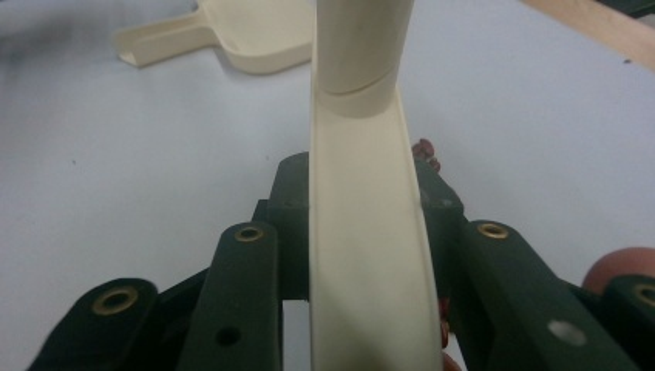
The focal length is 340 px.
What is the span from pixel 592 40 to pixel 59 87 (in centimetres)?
44.6

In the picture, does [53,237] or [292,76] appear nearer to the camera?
[53,237]

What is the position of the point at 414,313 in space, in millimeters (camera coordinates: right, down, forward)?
(17, 25, 66)

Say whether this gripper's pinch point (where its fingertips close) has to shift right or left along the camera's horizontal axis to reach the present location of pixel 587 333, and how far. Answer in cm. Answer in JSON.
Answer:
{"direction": "right", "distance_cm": 2.9}

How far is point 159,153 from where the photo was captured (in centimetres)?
22.7

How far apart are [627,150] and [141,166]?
309mm

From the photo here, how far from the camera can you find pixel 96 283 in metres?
0.17

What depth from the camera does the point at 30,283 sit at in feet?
0.57

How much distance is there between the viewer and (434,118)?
232mm

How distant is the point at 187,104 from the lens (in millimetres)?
256

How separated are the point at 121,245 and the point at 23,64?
24.5 centimetres

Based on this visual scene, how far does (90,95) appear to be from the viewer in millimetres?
271

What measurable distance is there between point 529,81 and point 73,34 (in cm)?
41.8

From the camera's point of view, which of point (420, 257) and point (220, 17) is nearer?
point (420, 257)

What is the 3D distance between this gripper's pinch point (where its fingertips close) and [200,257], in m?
0.11

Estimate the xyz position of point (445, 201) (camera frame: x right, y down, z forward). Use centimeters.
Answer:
(2.8, 0.4, 8.0)

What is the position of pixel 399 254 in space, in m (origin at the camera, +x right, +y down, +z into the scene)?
(0.016, 0.015, 0.072)

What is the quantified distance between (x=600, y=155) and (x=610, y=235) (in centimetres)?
5.9

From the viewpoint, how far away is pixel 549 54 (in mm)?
269

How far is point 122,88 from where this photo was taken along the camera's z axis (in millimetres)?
273

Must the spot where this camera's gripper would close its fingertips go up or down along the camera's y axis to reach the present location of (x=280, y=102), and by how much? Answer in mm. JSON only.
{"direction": "up", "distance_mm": 68}

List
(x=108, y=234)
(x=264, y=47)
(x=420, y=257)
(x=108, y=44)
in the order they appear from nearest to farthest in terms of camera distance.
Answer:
1. (x=420, y=257)
2. (x=108, y=234)
3. (x=264, y=47)
4. (x=108, y=44)

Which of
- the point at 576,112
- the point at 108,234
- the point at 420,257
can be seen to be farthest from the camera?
the point at 576,112

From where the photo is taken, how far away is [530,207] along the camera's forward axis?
0.18 m

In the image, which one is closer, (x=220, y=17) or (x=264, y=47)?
(x=264, y=47)

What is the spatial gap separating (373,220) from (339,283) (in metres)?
0.02

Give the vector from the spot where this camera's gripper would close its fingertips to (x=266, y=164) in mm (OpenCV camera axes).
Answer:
(-47, -20, 103)
